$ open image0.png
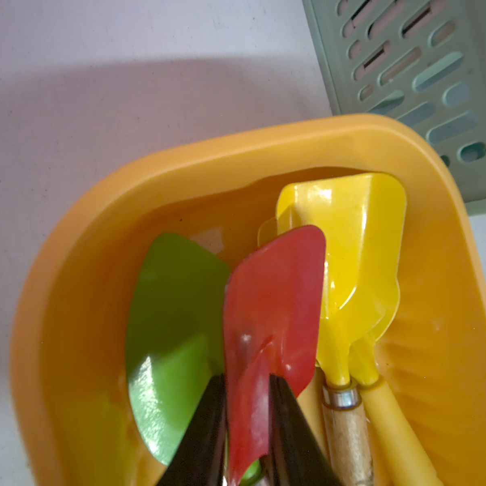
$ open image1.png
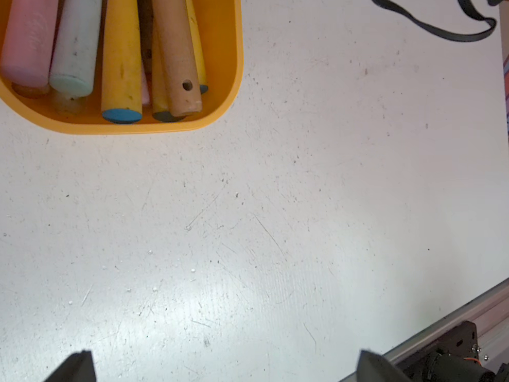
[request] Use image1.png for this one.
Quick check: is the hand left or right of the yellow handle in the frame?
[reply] right
